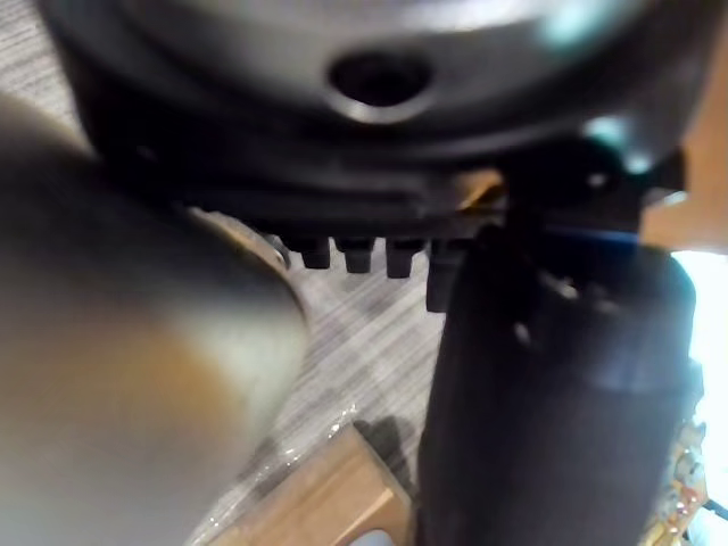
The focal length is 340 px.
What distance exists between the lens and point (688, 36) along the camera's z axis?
3.8 centimetres

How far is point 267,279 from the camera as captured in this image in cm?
7.8

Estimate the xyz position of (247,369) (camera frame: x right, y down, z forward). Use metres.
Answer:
(-0.027, 0.016, 0.070)

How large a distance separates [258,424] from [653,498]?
0.08m

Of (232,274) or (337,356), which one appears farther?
(337,356)

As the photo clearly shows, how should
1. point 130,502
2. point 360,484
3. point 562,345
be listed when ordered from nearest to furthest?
point 562,345 < point 130,502 < point 360,484

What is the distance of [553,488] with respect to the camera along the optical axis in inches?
1.93

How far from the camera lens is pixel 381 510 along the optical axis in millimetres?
557

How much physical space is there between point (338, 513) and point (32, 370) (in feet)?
2.15

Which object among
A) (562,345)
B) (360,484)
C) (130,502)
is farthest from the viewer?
(360,484)

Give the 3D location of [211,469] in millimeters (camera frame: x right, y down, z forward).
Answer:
(-35, 37, 71)

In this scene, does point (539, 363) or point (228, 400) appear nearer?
point (539, 363)

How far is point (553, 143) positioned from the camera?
4.8 cm

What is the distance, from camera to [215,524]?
0.69m

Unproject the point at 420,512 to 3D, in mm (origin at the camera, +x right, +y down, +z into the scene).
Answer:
(9, 48, 74)

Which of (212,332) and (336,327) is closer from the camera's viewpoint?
(212,332)

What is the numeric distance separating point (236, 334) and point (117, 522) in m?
0.04

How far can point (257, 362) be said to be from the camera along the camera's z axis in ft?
0.24

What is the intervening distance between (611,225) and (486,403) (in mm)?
32

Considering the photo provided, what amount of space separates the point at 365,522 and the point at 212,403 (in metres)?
0.60

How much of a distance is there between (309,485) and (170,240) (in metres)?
0.71

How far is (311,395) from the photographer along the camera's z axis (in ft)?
2.43

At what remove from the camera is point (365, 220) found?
64 millimetres
